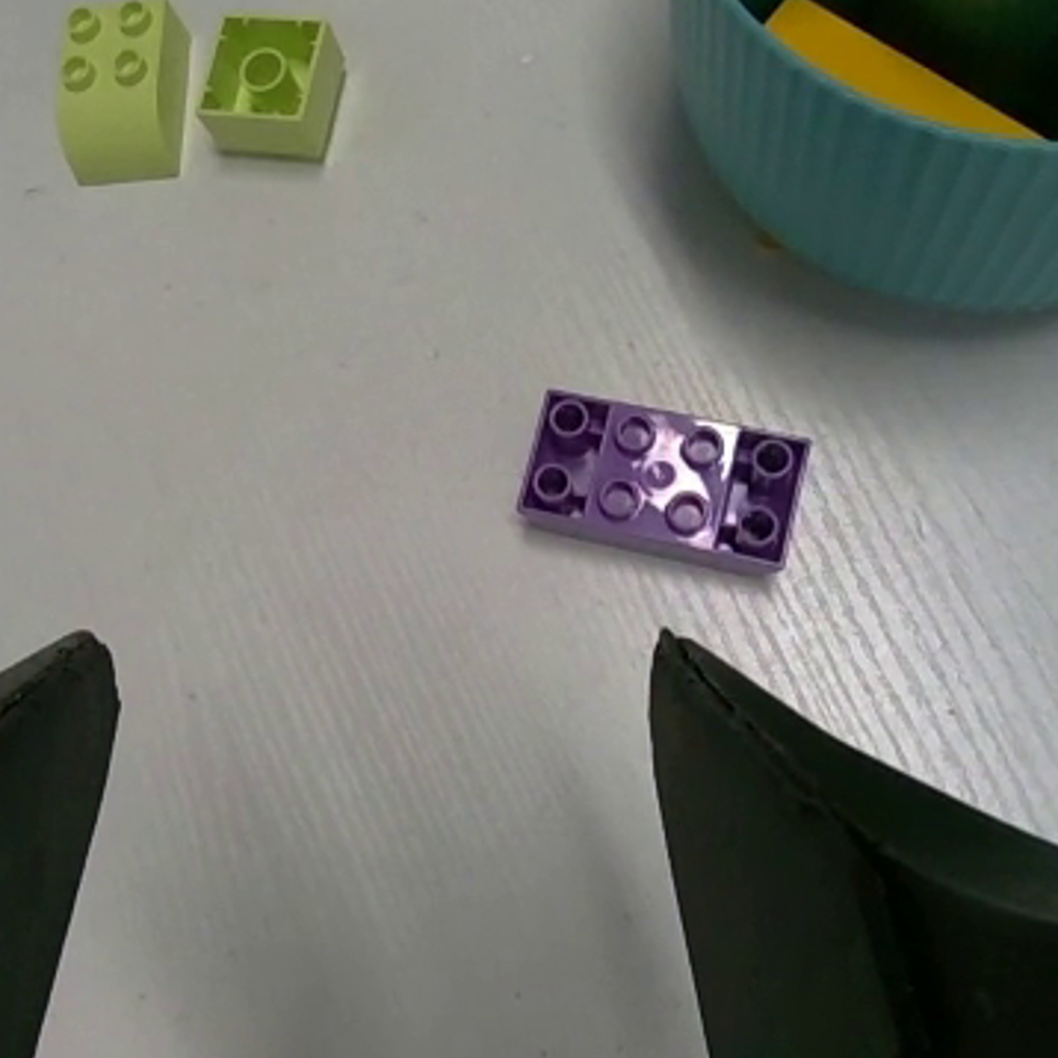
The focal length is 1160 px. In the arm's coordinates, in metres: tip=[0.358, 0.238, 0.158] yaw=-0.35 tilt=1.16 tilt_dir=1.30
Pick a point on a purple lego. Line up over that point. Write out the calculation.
Purple lego: pixel (622, 474)
Spot straight below the gripper: (510, 749)
Offset right in the image ~ 0.030 m
Offset up in the image ~ 0.062 m
Image right, in the arm's axes = (cos(yaw), sin(yaw)) = (cos(-0.35), sin(-0.35)) = (0.939, -0.343)
Image up, in the arm's axes = (-sin(yaw), cos(yaw)) = (0.343, 0.939)
Move = offset right * image right + offset up * image up = 0.030 * (0.939, -0.343) + 0.062 * (0.343, 0.939) = (0.049, 0.048) m
Goal = tip + move = (0.358, 0.238) + (0.049, 0.048) = (0.407, 0.286) m
Distance to move = sqrt(0.049**2 + 0.048**2) = 0.069 m
Lined up before the move (within 0.02 m)? 0.069 >= 0.02, so no
